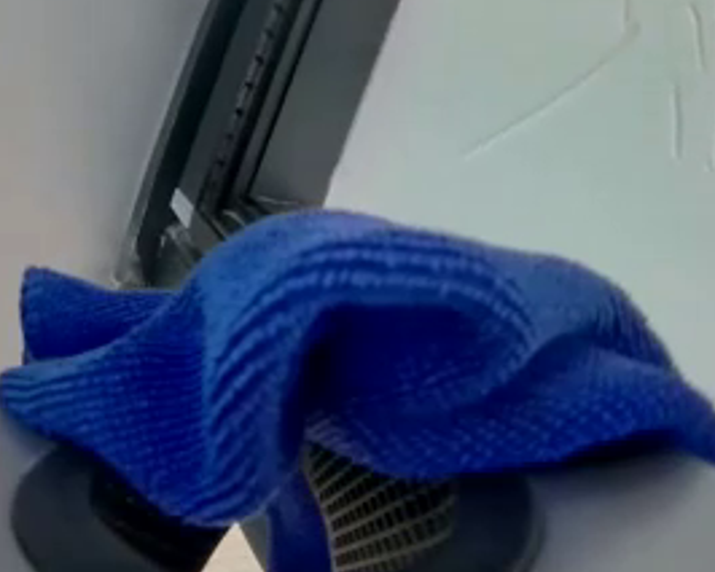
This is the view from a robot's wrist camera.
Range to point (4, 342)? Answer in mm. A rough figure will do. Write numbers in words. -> two hundred sixty-seven millimetres
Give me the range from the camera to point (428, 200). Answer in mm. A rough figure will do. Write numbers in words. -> two hundred nine millimetres
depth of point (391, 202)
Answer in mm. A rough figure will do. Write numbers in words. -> two hundred twenty-five millimetres
